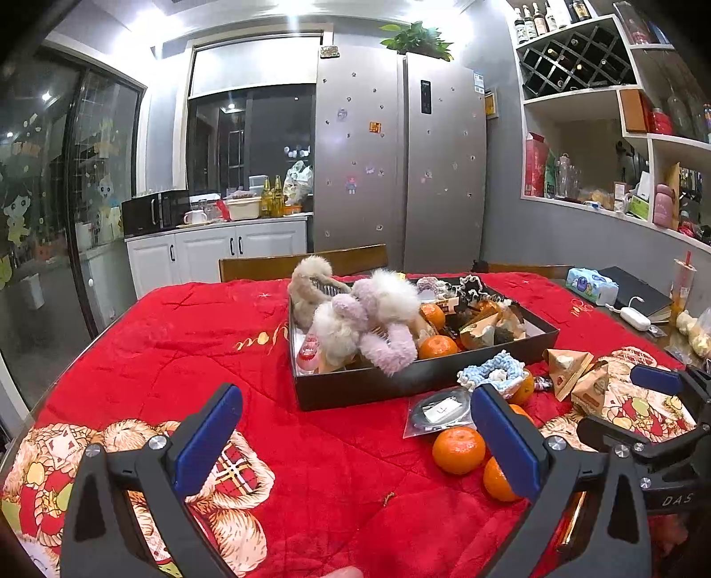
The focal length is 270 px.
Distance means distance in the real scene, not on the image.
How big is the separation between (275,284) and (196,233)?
1.335m

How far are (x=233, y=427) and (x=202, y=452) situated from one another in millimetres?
26

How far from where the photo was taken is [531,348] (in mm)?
260

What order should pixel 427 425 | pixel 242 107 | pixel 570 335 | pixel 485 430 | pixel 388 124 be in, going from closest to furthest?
pixel 485 430 < pixel 427 425 < pixel 570 335 < pixel 388 124 < pixel 242 107

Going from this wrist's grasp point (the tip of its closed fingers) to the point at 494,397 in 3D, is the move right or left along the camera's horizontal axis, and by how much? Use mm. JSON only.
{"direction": "right", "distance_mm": 55}

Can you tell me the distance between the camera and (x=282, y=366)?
27.2 cm

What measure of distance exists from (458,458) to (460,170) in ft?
4.504

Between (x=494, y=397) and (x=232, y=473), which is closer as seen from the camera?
(x=494, y=397)

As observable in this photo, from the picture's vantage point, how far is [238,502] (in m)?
0.129

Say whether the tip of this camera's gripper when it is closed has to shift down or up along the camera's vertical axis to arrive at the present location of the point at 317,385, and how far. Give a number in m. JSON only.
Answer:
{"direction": "down", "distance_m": 0.030}

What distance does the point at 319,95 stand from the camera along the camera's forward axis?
952mm

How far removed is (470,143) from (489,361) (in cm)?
134.0

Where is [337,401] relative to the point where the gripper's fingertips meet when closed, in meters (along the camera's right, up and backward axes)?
(-0.015, -0.047, -0.090)

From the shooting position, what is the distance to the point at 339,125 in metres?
1.027

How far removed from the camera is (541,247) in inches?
38.80

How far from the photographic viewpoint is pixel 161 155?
1.466 metres

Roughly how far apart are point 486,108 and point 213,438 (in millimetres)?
1726

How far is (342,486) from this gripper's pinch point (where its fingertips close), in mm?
89

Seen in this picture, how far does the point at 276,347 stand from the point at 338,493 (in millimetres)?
191

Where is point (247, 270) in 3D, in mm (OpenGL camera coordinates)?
(-285, 89, -672)

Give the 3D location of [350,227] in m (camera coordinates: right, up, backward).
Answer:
(-0.026, 0.356, -1.230)

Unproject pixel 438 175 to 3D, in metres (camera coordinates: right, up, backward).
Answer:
(0.400, 0.628, -1.182)

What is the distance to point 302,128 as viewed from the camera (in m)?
1.671

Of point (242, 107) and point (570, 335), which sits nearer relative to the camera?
point (570, 335)

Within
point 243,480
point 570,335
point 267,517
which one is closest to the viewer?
point 267,517

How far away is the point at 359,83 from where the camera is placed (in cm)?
94.8
